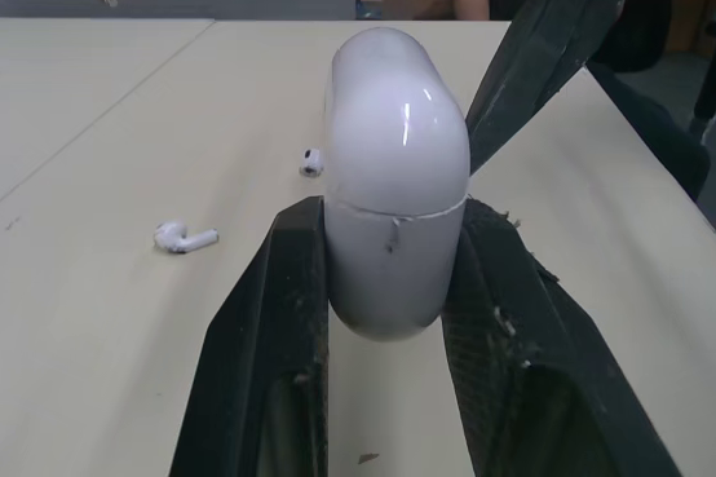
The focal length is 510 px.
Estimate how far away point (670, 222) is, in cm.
26.3
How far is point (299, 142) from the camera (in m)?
0.340
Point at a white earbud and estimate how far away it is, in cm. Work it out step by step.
Position in the image: (171, 234)
Edge pixels: (154, 237), (217, 237)
Size in the image = 217 - 154 = 63 px
Physical size: about 3.0 cm
Distance = focal length * physical size / size in the image = 510 * 3.0 / 63 = 24.3 cm
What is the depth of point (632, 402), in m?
0.057
